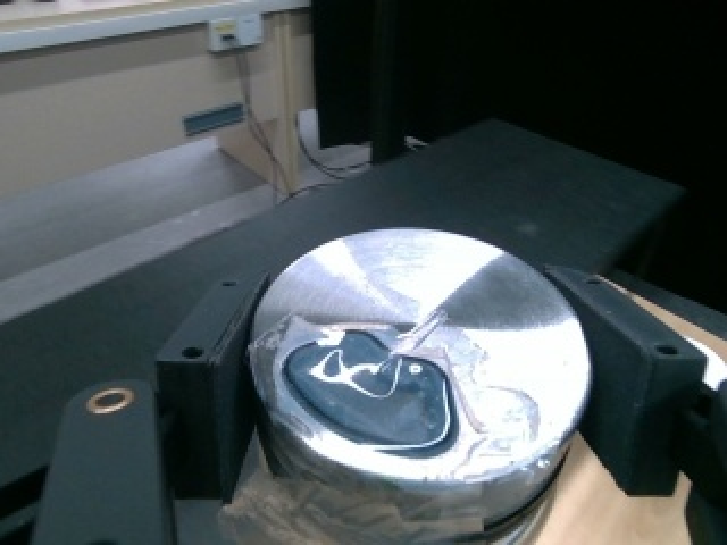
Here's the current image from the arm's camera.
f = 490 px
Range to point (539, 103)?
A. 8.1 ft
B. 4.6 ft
B.
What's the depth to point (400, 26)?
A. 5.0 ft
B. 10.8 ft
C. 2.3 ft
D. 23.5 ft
A.
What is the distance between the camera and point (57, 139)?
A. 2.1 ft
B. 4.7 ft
B.
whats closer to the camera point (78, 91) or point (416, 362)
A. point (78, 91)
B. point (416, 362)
B.
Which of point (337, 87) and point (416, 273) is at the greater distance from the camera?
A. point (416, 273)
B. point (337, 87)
B.
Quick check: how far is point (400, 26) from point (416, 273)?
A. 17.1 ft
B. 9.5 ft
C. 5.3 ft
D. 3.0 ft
C.
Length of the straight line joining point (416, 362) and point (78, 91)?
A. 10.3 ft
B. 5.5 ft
B.
